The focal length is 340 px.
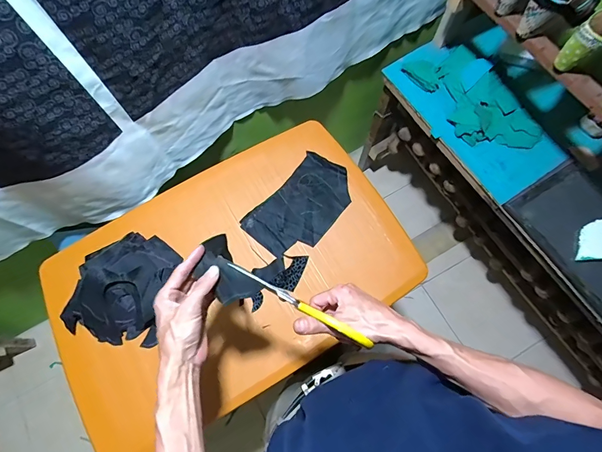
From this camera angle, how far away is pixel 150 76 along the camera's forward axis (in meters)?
0.65

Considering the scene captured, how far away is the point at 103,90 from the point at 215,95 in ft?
0.97

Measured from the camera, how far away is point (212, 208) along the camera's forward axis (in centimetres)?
81.1

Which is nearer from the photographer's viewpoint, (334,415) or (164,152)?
(334,415)

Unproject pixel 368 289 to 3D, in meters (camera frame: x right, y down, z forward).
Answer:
(0.143, 0.135, 0.740)

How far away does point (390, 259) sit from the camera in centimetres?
75.8

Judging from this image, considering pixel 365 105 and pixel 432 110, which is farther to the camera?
pixel 365 105

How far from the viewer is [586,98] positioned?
2.371 feet

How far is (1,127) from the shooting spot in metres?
0.53

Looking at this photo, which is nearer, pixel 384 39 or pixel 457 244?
pixel 384 39

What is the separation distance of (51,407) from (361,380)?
1.55m

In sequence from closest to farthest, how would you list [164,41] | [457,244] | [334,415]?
[334,415] < [164,41] < [457,244]

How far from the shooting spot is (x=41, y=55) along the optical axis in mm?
490

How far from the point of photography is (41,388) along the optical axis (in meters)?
1.39

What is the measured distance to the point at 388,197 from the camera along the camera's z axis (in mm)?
1636

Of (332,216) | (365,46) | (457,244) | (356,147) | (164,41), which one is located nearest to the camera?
(164,41)

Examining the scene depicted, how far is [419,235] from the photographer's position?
1.61 meters

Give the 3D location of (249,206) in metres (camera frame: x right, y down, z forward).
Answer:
(-0.119, -0.046, 0.795)

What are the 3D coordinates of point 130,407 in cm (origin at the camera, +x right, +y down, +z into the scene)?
(-33.0, 35.2, 65.4)

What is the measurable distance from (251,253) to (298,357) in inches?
9.36

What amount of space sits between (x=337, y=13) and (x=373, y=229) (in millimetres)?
518

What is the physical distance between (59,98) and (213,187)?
0.37m

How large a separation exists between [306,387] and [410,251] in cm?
38.2
